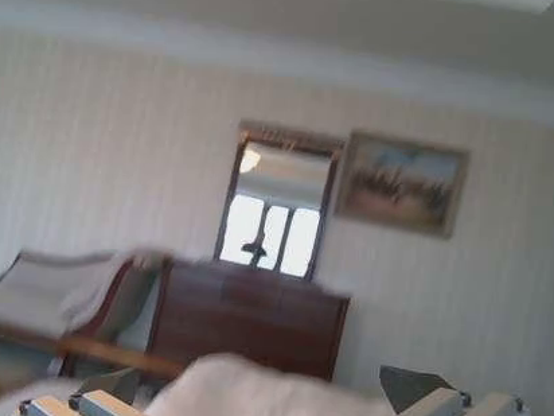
### Is the spot at pixel (378, 345) in front of the spot at pixel (519, 19), as seen from the camera? (yes/no)
no

### distance camera the spot at pixel (322, 357)
Use a full sentence.
The spot at pixel (322, 357) has a depth from the camera of 10.2 ft.

### What is the depth value of the spot at pixel (445, 190)? Use a full sentence.
The estimated depth of the spot at pixel (445, 190) from the camera is 12.0 ft.

### Guess how far the spot at pixel (176, 393) is from the lens. Use a full sentence.
The image puts the spot at pixel (176, 393) at a depth of 3.9 ft.

### Could you work out the distance between the spot at pixel (330, 369) and the spot at pixel (519, 19)? Use a full sentence.
From the spot at pixel (330, 369) to the spot at pixel (519, 19) it is 7.0 ft.

### Let me know the depth of the spot at pixel (231, 353). Use a full sentence.
The spot at pixel (231, 353) sits 10.2 ft from the camera.

### I want to know how far the spot at pixel (330, 369) is from the camera. Use a full sentence.
From the viewpoint of this photo, the spot at pixel (330, 369) is 10.1 ft away.

